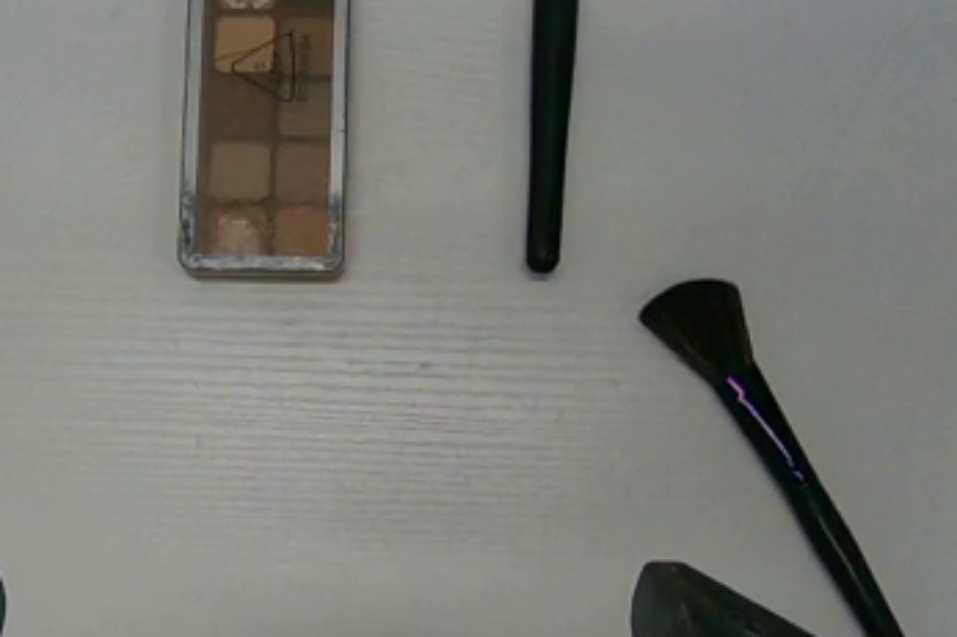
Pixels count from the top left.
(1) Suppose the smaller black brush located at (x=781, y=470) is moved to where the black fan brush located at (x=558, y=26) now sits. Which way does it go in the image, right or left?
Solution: left
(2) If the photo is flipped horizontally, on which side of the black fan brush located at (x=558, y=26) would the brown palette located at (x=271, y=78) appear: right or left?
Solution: right
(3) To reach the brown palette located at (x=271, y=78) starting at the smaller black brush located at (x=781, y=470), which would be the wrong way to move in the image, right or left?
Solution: right
